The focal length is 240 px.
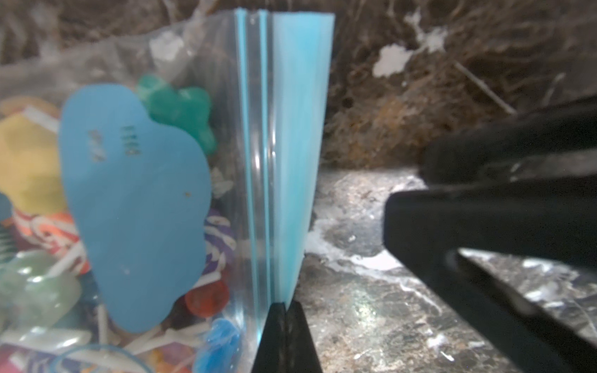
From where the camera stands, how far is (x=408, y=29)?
0.217ft

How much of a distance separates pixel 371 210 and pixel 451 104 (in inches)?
1.55

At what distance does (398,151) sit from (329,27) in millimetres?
41

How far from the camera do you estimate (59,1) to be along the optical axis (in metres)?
0.056

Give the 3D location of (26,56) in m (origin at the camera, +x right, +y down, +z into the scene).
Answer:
(-0.076, -0.034, 0.060)

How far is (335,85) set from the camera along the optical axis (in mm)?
70

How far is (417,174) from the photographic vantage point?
0.271 feet

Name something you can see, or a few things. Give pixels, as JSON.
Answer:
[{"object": "blue cloud-shaped label", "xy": [133, 205]}]

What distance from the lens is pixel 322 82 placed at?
67mm

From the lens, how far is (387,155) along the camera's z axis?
0.079 metres

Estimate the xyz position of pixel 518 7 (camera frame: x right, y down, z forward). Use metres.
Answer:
(0.059, -0.045, 0.066)

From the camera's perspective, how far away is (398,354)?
0.383 feet

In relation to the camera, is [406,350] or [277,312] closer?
[277,312]

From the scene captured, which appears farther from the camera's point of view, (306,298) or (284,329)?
(306,298)

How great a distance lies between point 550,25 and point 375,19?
4.9cm

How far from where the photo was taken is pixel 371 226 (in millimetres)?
89

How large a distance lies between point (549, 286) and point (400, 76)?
10.8cm
